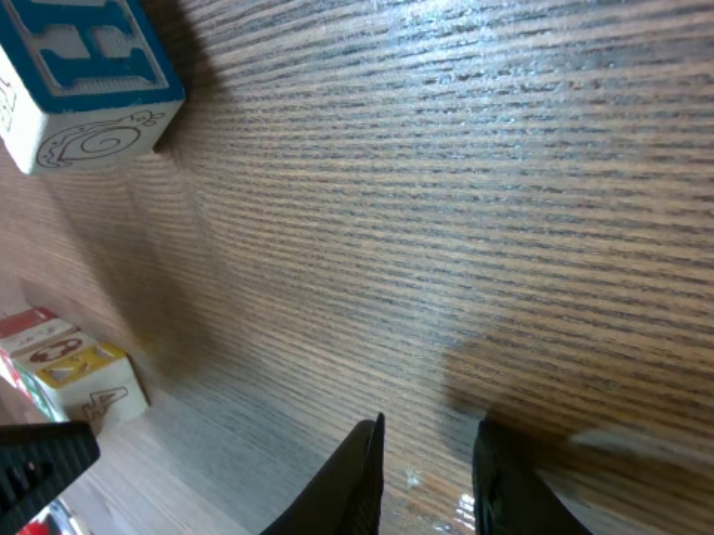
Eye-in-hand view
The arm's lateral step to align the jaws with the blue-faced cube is 7 cm left.
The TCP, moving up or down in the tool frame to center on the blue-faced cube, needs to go 6 cm up.
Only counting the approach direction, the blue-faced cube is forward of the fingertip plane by 3 cm.
